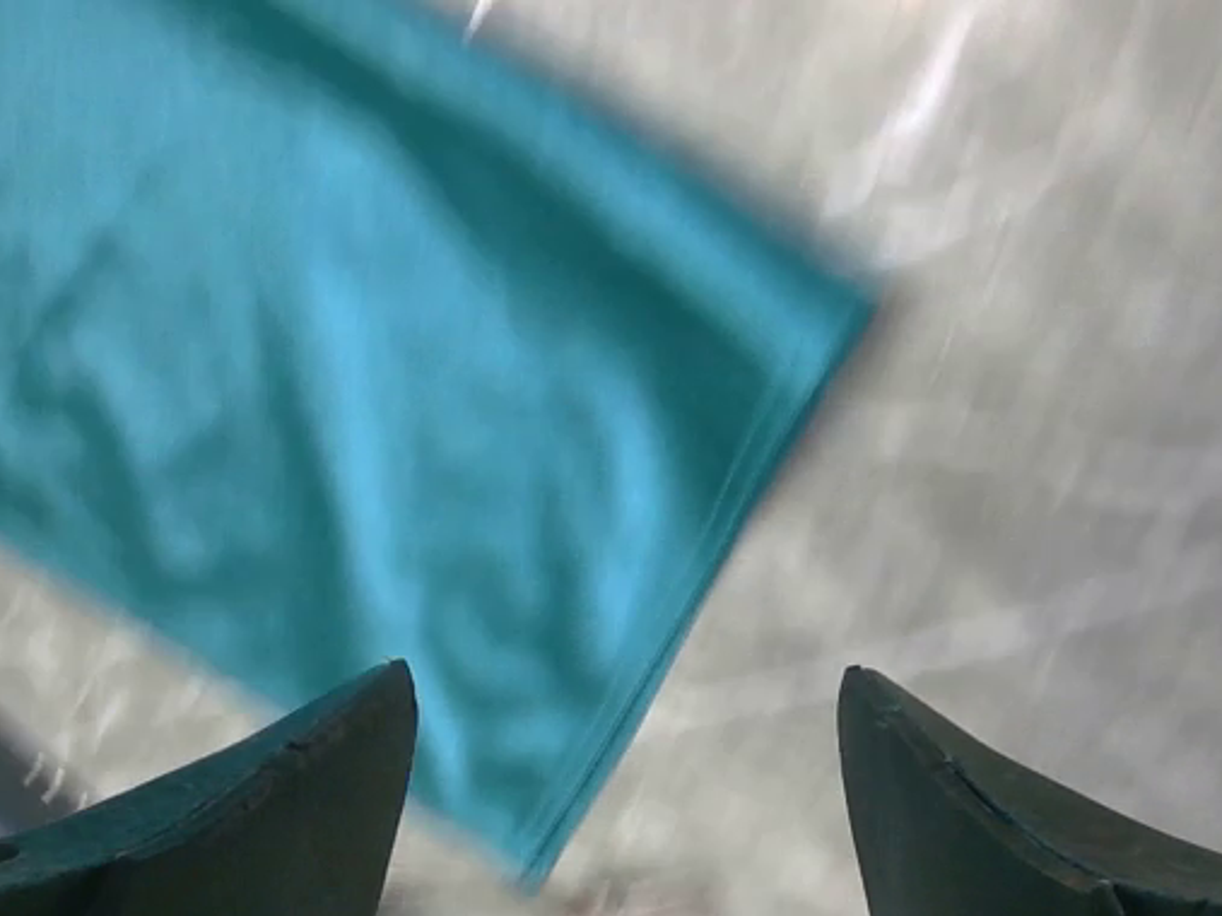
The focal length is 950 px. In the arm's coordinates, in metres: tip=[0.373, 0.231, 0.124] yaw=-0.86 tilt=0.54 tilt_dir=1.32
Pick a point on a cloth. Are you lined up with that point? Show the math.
Cloth: pixel (285, 319)
Where the gripper would land: (778, 475)
Offset right in the image ≈ -0.145 m
Offset up in the image ≈ 0.031 m
Image right, in the arm's axes = (cos(yaw), sin(yaw)) = (cos(-0.86), sin(-0.86)) = (0.652, -0.758)
Image up, in the arm's axes = (-sin(yaw), cos(yaw)) = (0.758, 0.652)
Move = offset right * image right + offset up * image up = -0.145 * (0.652, -0.758) + 0.031 * (0.758, 0.652) = (-0.071, 0.130) m
New position = tip + move = (0.373, 0.231) + (-0.071, 0.130) = (0.302, 0.361) m
Length of the move = sqrt((-0.071)^2 + 0.130^2) = 0.148 m
Lined up (within 0.02 m)? 0.148 >= 0.02, so no
